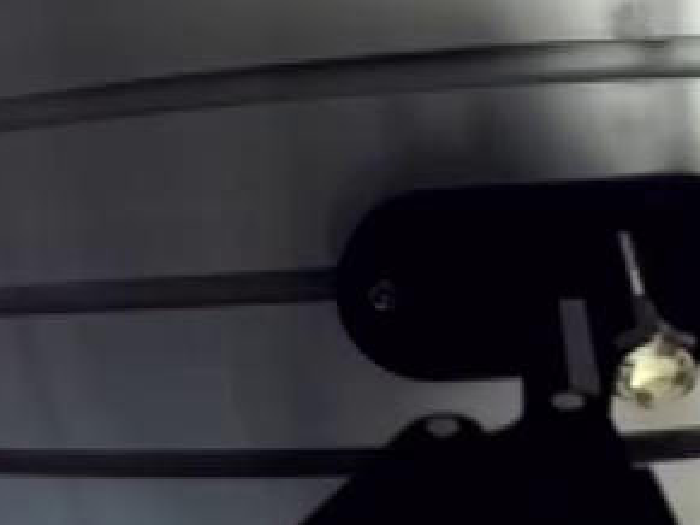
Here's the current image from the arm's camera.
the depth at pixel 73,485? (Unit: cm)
25.8 centimetres.
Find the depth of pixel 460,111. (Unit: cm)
21.0 centimetres.
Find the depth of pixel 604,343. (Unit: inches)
7.3 inches.
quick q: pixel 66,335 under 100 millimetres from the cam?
No.
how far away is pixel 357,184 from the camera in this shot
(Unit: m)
0.218 metres.
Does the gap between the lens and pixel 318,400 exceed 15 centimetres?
Yes.
